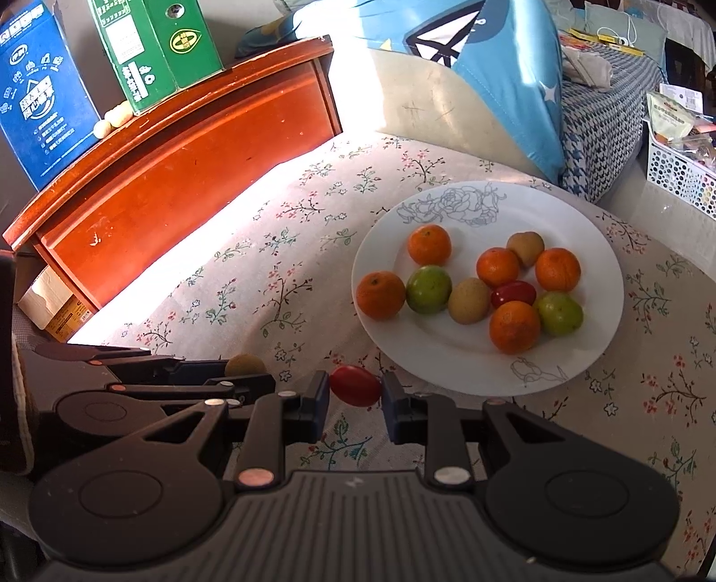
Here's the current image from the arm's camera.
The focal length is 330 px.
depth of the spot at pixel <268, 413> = 3.3in.
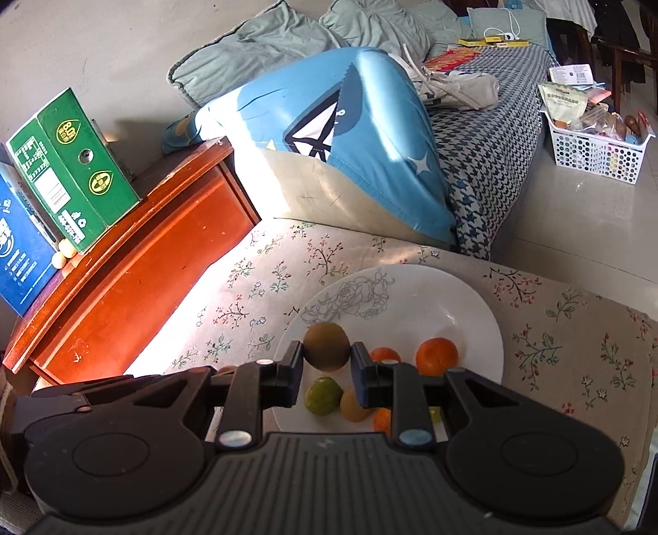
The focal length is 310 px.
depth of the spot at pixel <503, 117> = 19.2in.
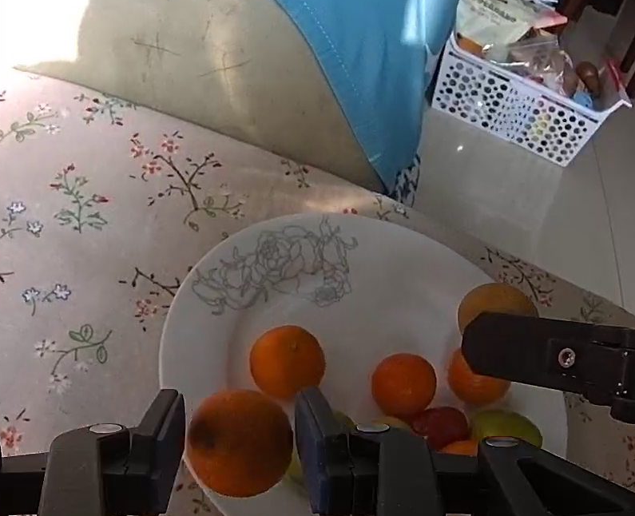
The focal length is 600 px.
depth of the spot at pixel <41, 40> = 14.3in.
